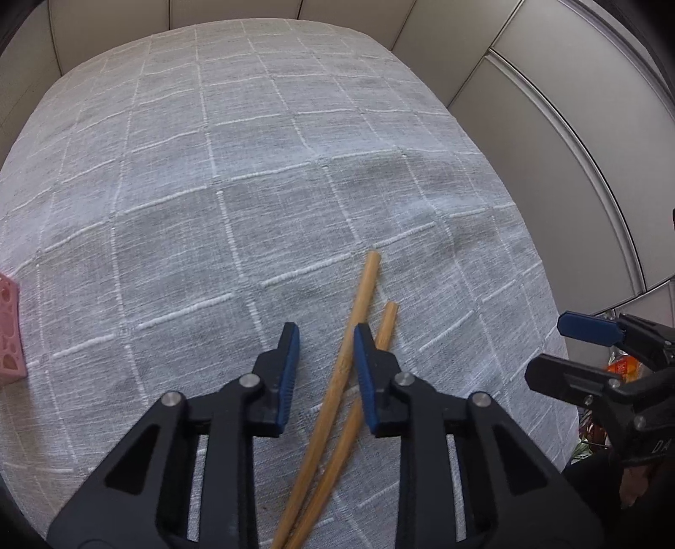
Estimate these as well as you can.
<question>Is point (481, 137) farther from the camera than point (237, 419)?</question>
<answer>Yep</answer>
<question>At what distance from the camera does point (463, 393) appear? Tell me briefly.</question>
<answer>The camera sees point (463, 393) at a depth of 136 mm.</answer>
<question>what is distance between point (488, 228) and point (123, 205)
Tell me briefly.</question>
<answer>The 3D distance between point (488, 228) and point (123, 205) comes to 280 mm.</answer>
